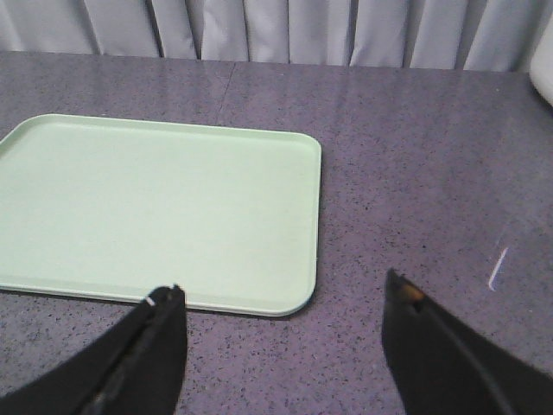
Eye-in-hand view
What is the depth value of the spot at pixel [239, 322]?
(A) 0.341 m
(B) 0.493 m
(A) 0.341 m
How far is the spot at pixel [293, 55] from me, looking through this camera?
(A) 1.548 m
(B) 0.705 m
(B) 0.705 m
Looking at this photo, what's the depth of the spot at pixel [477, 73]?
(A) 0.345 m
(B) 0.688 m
(B) 0.688 m
